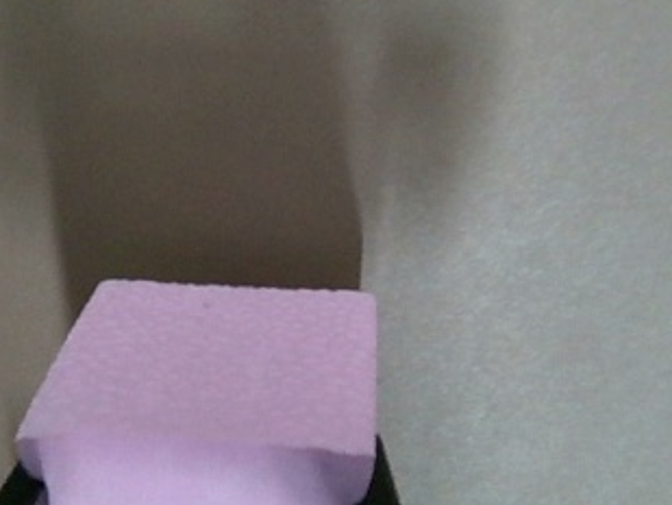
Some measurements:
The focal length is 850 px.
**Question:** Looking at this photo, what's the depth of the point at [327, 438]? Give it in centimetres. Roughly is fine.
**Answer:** 13cm, roughly.

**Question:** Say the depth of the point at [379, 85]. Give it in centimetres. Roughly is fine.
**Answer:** Estimated at 18cm.

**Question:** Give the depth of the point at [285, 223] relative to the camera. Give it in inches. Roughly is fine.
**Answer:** 8in or so.

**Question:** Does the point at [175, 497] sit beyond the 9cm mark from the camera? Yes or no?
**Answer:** yes

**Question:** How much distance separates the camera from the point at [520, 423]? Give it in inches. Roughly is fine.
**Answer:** About 8in.

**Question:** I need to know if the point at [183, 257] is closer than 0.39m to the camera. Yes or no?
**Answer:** yes

